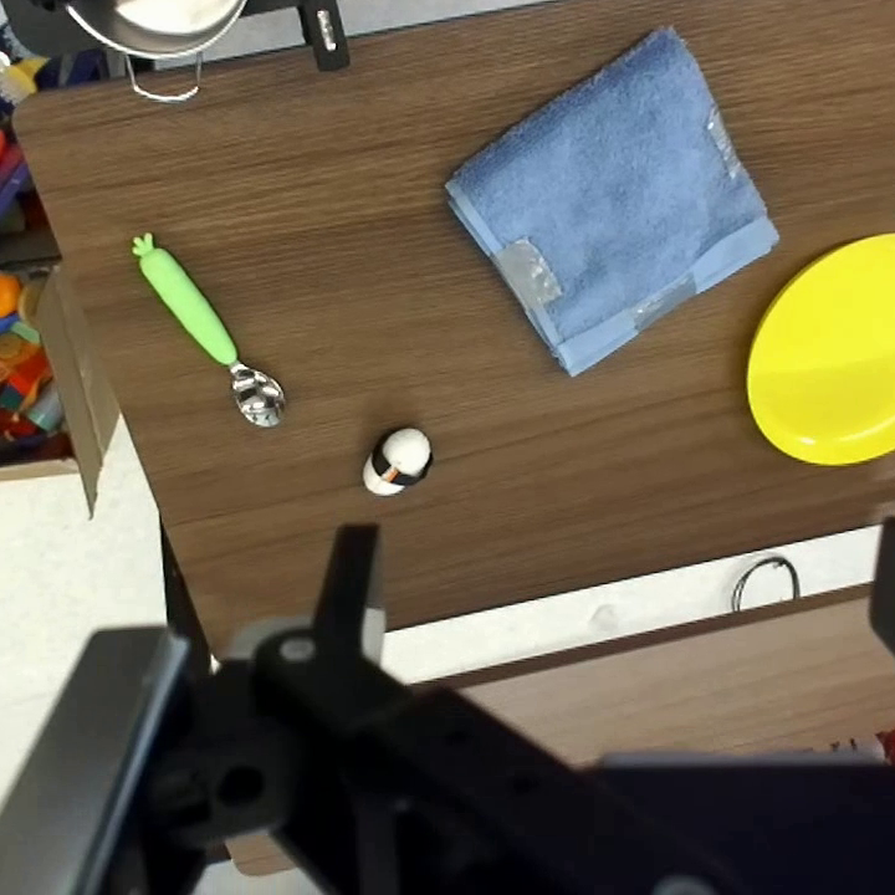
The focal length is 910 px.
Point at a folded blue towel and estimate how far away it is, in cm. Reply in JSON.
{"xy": [618, 200], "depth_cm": 56.7}
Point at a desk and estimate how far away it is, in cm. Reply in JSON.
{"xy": [351, 274], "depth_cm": 59.7}
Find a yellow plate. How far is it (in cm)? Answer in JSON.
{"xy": [867, 348], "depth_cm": 67.0}
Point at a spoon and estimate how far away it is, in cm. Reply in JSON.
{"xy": [188, 305], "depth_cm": 56.1}
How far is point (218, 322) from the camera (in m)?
0.575
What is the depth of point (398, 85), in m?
0.540
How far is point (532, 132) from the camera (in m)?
0.544
